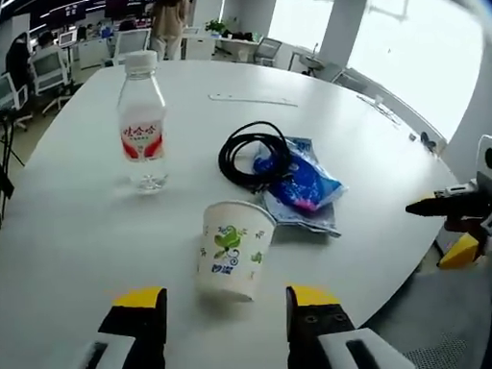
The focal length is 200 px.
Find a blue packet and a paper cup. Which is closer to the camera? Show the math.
Blue packet: pixel (309, 187), depth ≈ 27.2 cm
Paper cup: pixel (238, 228), depth ≈ 17.1 cm
Compare the depths: 17.1 < 27.2
Closer: paper cup
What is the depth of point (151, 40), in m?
1.909
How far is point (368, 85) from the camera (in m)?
1.839
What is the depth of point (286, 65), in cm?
270.3
